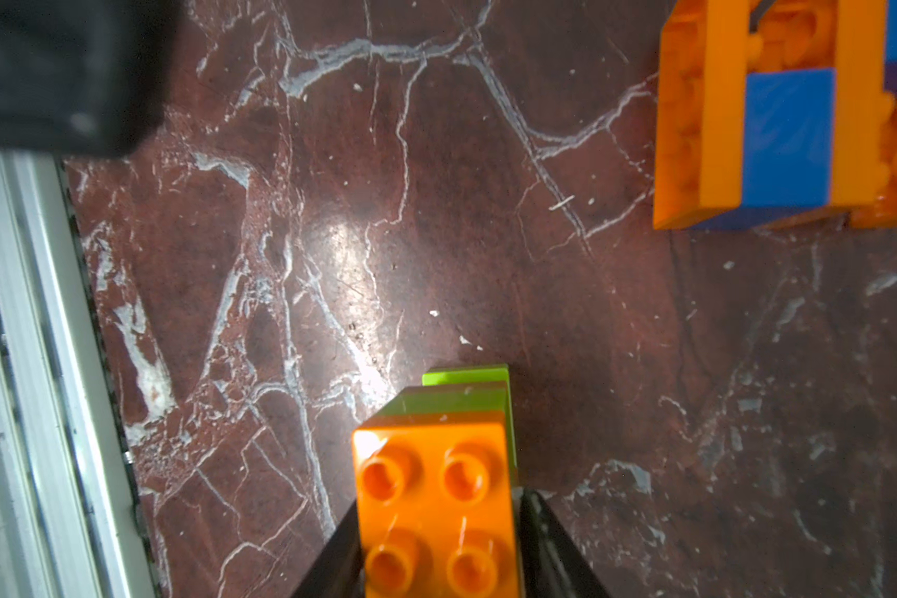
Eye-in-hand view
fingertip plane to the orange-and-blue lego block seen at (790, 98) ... 3.9cm
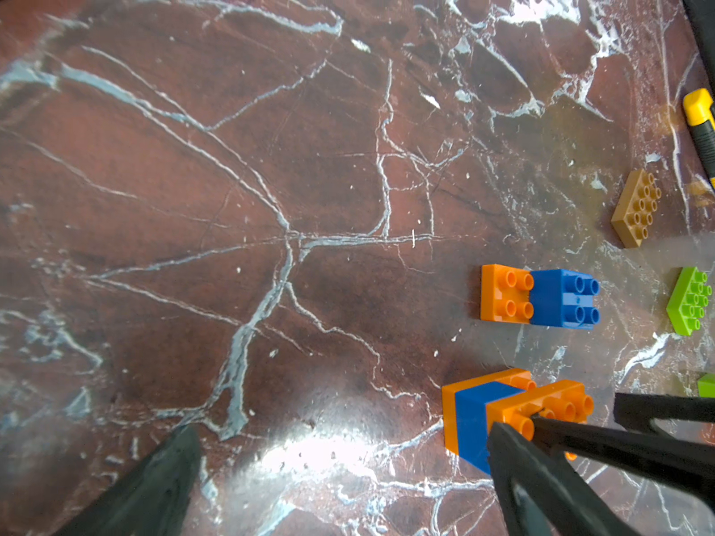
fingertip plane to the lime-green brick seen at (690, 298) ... 18.5cm
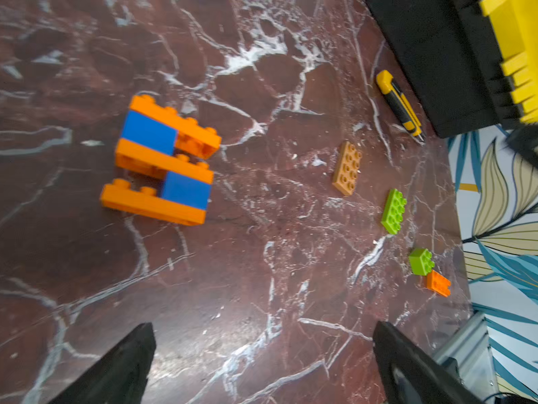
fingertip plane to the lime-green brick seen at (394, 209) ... 24.8cm
